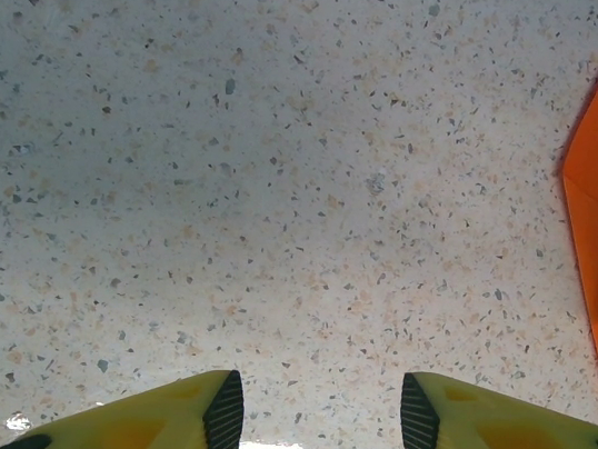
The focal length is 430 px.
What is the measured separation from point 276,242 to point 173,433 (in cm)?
9.8

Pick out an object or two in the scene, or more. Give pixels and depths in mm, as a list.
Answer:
- worktop (293,191): 160 mm

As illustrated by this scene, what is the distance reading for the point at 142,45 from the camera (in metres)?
0.147

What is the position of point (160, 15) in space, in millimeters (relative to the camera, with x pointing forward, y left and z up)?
(147, 46, 70)

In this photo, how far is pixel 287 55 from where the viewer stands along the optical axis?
0.513 ft

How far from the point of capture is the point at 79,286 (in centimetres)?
14.6

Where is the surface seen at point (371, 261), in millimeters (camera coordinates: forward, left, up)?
(167, -28, -14)

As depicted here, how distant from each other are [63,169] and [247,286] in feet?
0.236

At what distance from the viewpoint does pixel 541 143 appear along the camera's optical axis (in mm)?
181

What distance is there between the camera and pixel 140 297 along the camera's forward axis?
0.493 ft

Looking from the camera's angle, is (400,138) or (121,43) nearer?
(121,43)

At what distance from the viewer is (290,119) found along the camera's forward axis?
15.8 cm

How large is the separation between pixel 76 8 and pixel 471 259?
169mm

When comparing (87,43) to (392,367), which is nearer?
(87,43)

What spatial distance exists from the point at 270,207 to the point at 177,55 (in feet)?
0.199

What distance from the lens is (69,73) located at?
14.2 cm

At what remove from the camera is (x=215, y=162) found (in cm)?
15.3

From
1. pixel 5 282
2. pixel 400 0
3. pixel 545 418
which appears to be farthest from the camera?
pixel 400 0
